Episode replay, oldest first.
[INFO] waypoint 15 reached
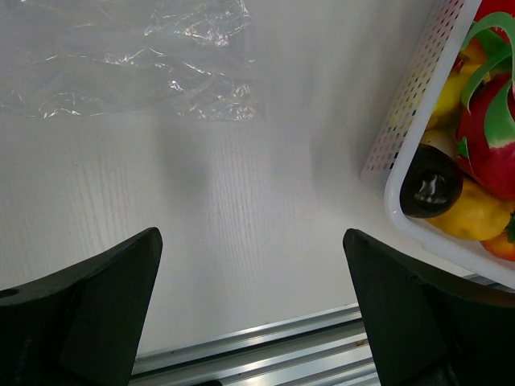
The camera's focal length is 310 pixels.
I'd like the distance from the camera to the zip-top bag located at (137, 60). Approximately 0.277 m
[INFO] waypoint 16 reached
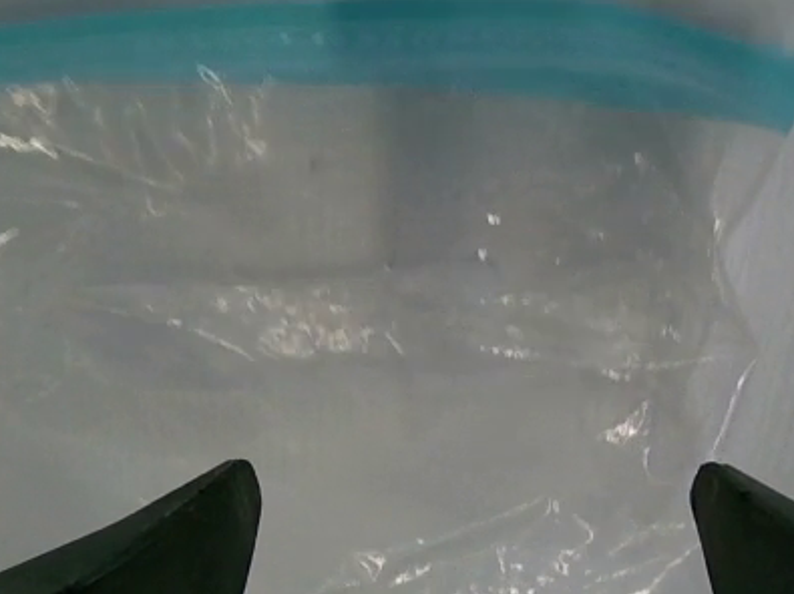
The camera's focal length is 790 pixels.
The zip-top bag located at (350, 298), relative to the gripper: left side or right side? Left
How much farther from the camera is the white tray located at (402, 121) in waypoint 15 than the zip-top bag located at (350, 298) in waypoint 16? 0.090 m
